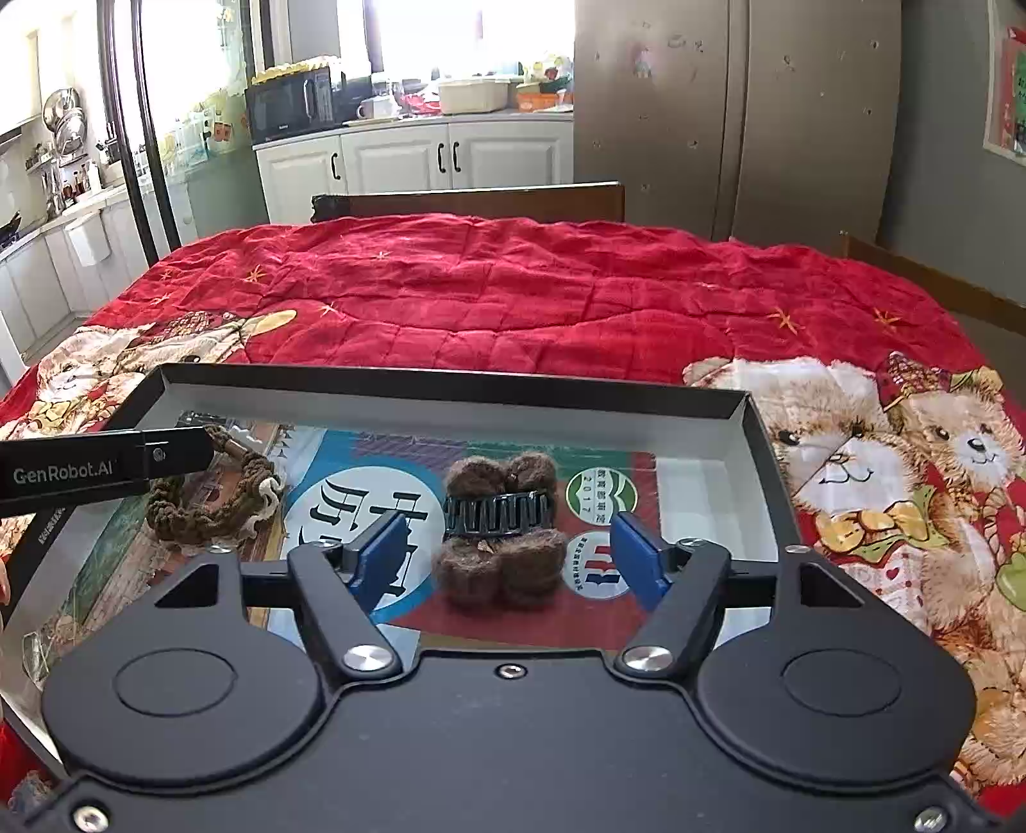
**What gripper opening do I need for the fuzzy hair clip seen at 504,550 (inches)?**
1.4 in.

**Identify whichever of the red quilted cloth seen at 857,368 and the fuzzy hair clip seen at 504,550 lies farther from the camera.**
The red quilted cloth.

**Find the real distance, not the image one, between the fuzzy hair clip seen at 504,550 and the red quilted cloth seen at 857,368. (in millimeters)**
273 mm.

